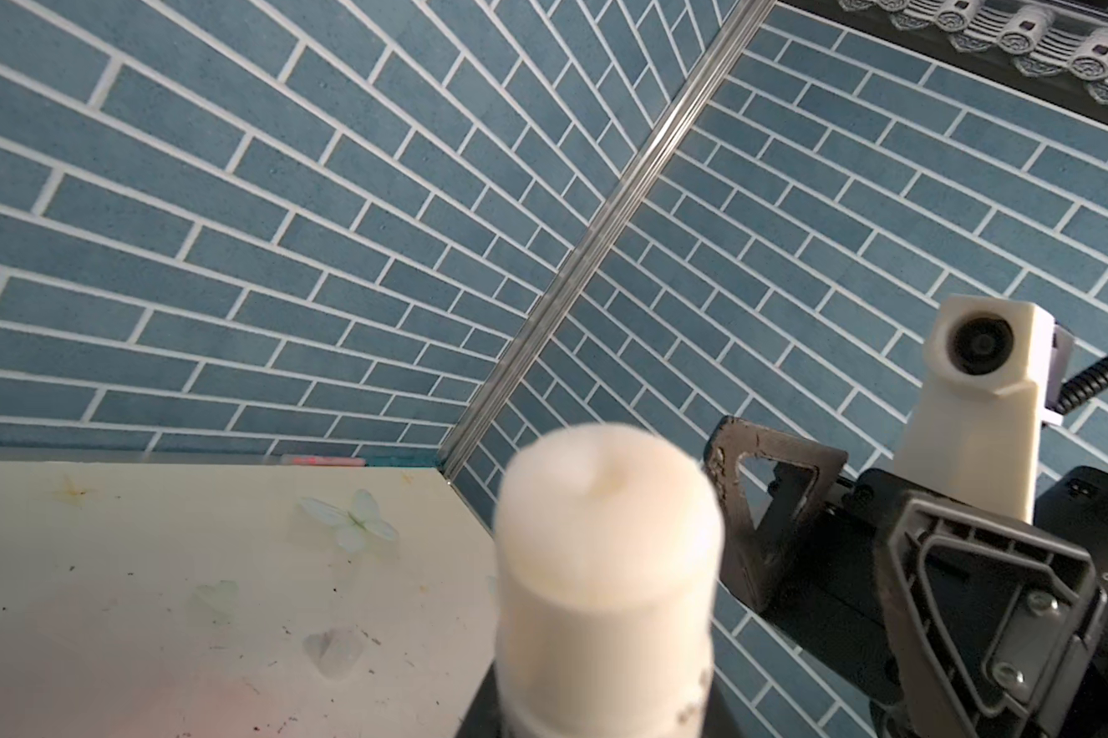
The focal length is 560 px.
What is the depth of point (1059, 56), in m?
0.65
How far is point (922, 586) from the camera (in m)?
0.14
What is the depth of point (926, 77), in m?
0.70
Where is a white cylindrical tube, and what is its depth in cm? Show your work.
Location: (610, 527)
Edge pixels: (500, 616), (709, 616)
Size in pixels = 709 − 500 = 209 px
Real size ≈ 2.2 cm
Distance from the camera = focal length × real size / size in pixels = 560 × 2.2 / 209 = 5.9 cm
